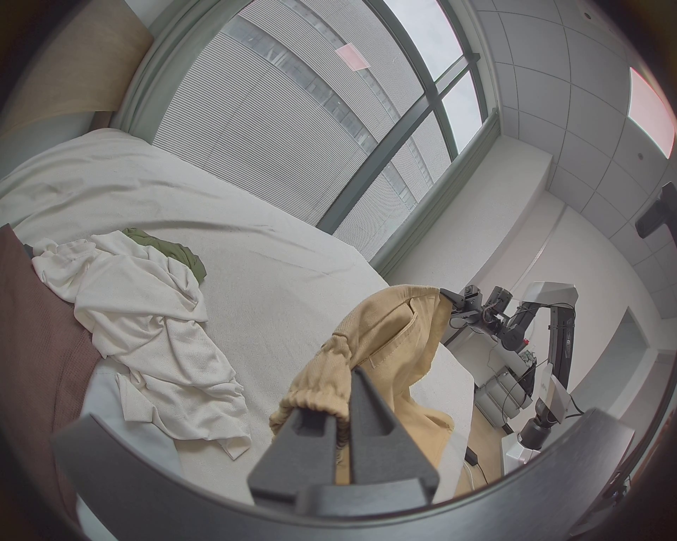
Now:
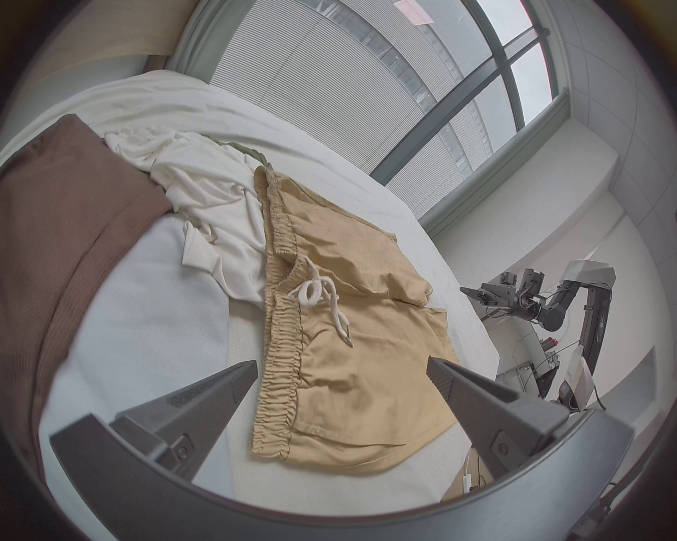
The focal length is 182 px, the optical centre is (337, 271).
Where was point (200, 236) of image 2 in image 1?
[131, 386]
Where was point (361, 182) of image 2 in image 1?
[305, 242]
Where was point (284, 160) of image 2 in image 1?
[218, 241]
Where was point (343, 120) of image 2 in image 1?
[286, 175]
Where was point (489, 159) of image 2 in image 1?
[429, 190]
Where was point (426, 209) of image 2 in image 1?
[377, 248]
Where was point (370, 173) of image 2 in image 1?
[318, 223]
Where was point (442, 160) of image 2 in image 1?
[385, 200]
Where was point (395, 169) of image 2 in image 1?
[343, 214]
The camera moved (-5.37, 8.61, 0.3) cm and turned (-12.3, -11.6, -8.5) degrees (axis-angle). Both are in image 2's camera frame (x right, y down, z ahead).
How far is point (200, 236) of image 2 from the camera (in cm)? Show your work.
In image 1: (131, 386)
Lens distortion: too large to triangulate
Depth by eye ≈ 14.0 cm
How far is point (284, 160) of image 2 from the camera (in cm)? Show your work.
In image 1: (218, 241)
Lens distortion: too large to triangulate
Depth by eye ≈ 42.1 cm
